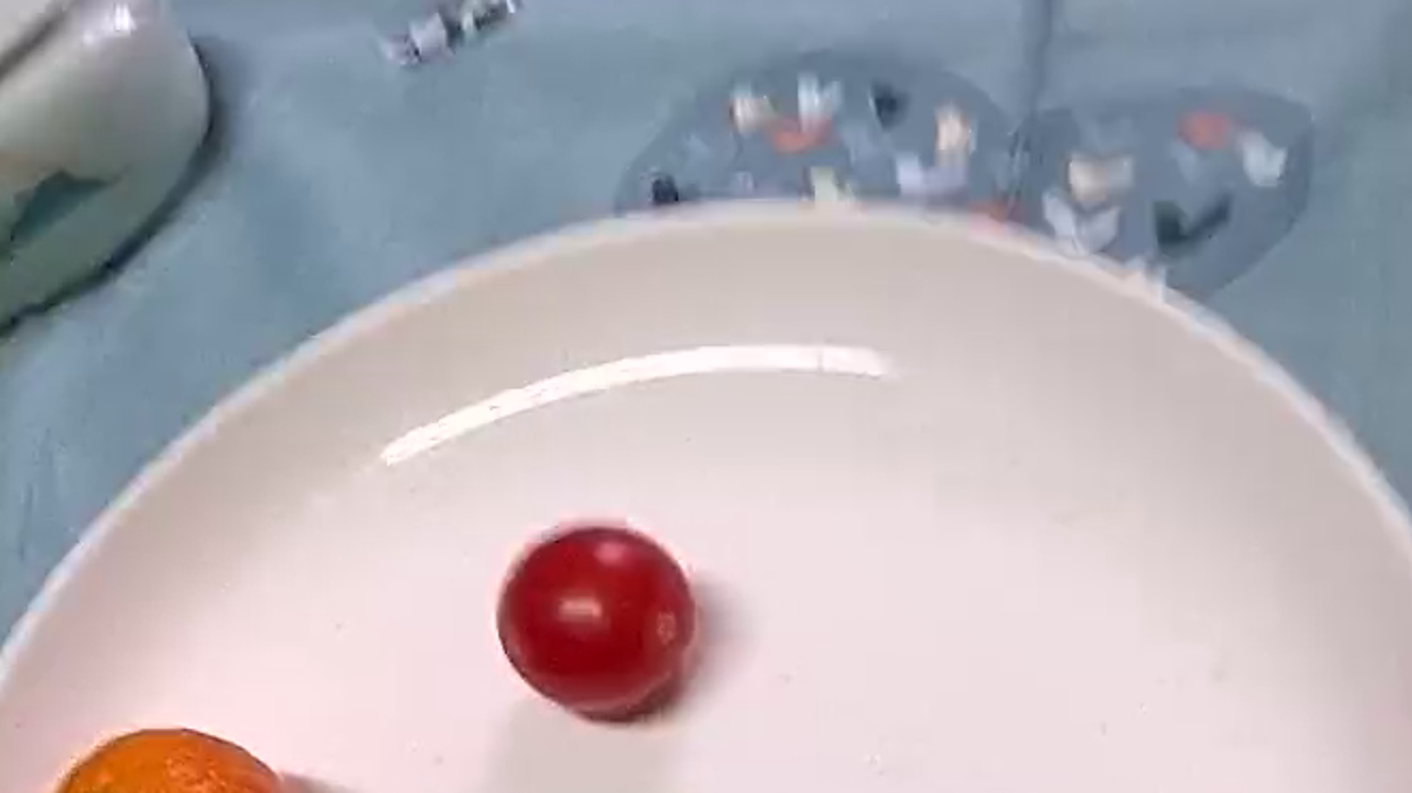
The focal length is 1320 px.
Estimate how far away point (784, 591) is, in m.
0.23
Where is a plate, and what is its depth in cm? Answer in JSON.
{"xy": [1000, 520], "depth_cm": 22.1}
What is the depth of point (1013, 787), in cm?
19.3
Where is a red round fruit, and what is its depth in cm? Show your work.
Location: (595, 616)
Edges: (509, 573), (687, 662)
Size in the image = sqrt((687 - 509)^2 + (662 - 573)^2) = 199 px
Actual size: about 3.2 cm
Distance = focal length * actual size / size in the image = 1320 * 3.2 / 199 = 21.2 cm
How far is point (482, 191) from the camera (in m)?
0.34
